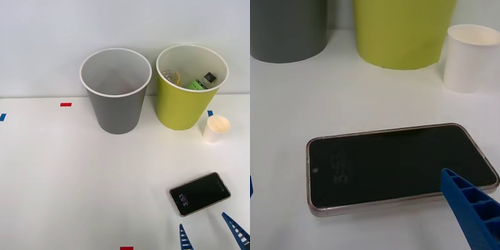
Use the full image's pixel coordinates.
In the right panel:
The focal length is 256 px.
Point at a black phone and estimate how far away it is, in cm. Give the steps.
Position in the image: (395, 166)
Edge pixels: (306, 179), (484, 155)
Span in pixels = √((484 - 306)² + (179 - 155)²) = 180 px
Physical span ≈ 16.4 cm
Depth = focal length × physical span / span in pixels = 256 × 16.4 / 180 = 23.3 cm
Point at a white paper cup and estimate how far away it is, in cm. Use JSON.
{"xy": [470, 58], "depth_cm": 33.6}
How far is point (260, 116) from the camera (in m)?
0.345
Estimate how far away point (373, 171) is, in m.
0.222
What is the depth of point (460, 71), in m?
0.357
